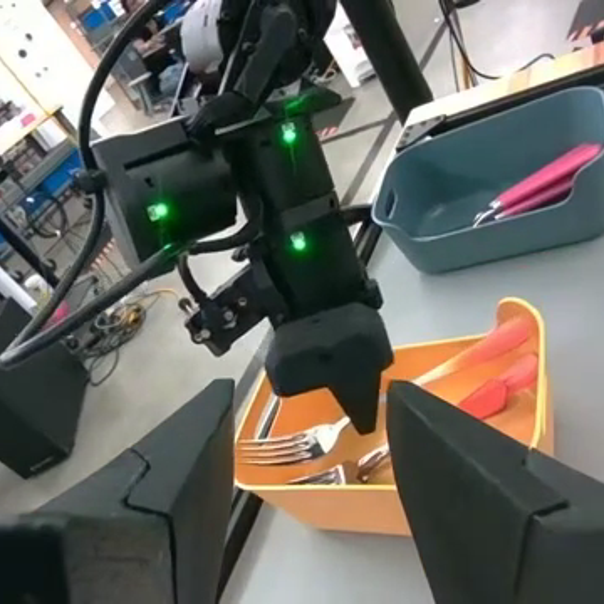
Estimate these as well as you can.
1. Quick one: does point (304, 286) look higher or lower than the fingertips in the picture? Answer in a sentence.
In the picture, point (304, 286) appears higher than the fingertips.
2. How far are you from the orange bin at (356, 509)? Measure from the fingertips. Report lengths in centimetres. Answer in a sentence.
The Euclidean distance from the gripper fingertips to the orange bin is 24.9 cm.
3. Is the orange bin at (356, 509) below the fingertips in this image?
Yes.
